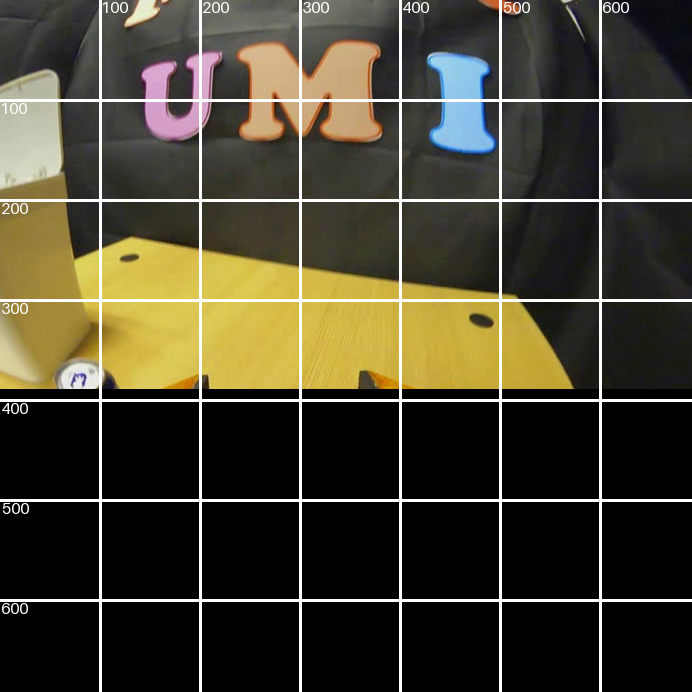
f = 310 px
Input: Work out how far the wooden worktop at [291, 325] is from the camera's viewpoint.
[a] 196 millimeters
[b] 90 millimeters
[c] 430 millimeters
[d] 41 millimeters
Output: [c]
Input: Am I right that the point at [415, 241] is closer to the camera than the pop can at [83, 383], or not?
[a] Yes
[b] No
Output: [b]
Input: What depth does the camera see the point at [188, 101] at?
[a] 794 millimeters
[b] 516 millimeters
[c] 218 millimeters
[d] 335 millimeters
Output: [a]
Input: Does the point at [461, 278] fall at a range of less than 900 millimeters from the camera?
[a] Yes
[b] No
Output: [a]
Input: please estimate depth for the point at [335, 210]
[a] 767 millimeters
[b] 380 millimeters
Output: [a]
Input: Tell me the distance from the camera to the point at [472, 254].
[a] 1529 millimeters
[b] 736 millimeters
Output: [b]
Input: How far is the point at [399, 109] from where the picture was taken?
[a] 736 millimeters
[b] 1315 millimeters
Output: [a]
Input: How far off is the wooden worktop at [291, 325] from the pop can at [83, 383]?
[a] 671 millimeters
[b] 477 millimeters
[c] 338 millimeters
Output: [c]
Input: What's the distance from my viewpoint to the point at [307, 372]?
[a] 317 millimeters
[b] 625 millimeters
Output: [a]
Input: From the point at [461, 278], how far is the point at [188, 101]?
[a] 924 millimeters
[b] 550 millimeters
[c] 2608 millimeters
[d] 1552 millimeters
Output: [a]
